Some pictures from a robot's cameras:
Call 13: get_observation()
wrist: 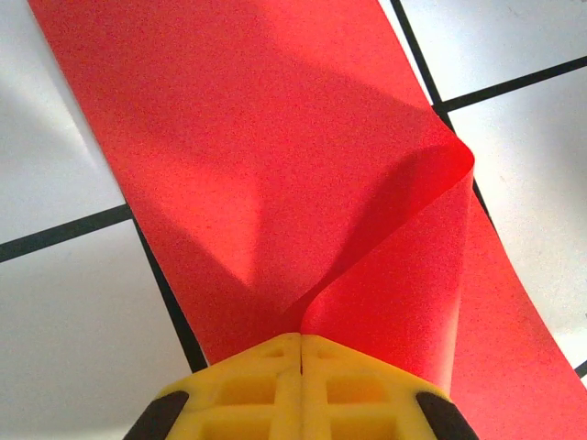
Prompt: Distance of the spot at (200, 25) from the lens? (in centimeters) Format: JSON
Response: {"estimate_cm": 10.1}

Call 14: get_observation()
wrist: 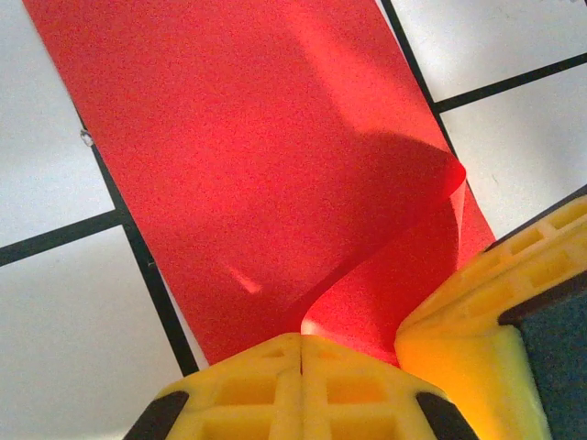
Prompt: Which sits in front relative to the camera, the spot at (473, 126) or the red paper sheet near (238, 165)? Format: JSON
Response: {"estimate": "red paper sheet near (238, 165)"}

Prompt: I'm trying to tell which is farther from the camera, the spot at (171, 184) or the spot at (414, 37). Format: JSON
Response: {"estimate": "spot at (414, 37)"}

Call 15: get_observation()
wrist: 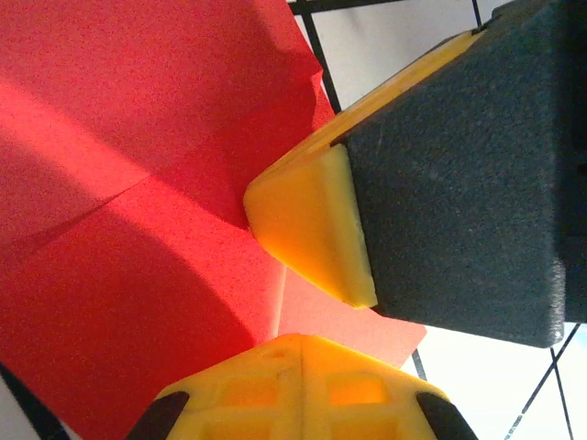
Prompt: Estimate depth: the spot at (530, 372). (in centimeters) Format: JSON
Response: {"estimate_cm": 18.5}

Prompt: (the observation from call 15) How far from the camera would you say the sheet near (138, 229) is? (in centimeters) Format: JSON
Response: {"estimate_cm": 8.1}

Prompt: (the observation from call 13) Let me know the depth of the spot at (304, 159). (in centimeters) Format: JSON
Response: {"estimate_cm": 10.4}

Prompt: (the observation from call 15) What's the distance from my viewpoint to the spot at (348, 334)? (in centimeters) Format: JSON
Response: {"estimate_cm": 11.5}

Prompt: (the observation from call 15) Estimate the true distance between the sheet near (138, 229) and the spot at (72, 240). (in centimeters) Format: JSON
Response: {"estimate_cm": 1.3}

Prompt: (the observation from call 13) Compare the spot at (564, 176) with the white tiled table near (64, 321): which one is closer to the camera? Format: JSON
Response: {"estimate": "white tiled table near (64, 321)"}

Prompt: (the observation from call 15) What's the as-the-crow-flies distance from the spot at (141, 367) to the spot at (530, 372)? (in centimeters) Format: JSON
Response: {"estimate_cm": 19.4}

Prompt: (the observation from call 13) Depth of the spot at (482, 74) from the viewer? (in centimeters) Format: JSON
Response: {"estimate_cm": 12.8}

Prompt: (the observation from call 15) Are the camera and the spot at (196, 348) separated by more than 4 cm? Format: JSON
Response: {"estimate": true}

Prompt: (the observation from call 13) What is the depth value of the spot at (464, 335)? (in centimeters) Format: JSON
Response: {"estimate_cm": 11.0}

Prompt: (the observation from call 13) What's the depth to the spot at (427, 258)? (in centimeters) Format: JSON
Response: {"estimate_cm": 10.7}

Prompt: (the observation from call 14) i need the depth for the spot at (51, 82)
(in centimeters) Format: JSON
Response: {"estimate_cm": 8.8}

